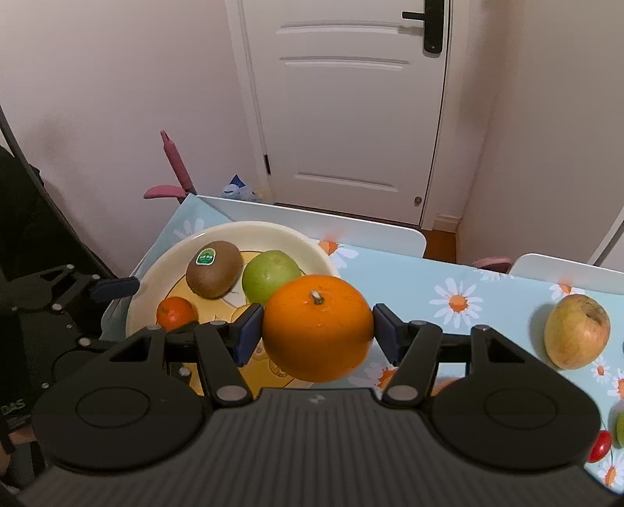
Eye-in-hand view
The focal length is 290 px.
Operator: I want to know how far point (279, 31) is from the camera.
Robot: Approximately 89.9 centimeters
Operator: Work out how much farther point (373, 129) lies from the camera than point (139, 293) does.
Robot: Approximately 85.8 centimeters
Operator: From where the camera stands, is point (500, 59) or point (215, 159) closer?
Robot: Point (500, 59)
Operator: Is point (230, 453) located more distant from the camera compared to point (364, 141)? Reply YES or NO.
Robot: NO
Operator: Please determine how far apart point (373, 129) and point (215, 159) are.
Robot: Approximately 64.9 centimeters
